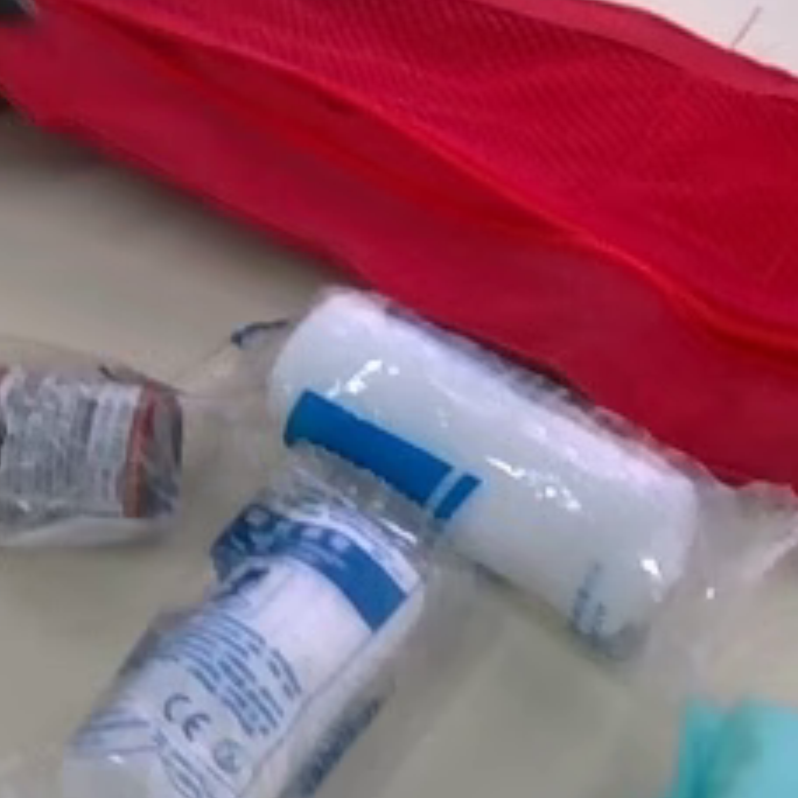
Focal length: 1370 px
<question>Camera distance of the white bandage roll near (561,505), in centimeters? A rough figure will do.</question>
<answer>24 cm</answer>
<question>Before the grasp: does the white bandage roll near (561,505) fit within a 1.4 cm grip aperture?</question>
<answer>no</answer>
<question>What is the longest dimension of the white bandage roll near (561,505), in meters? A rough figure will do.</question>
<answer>0.09 m</answer>
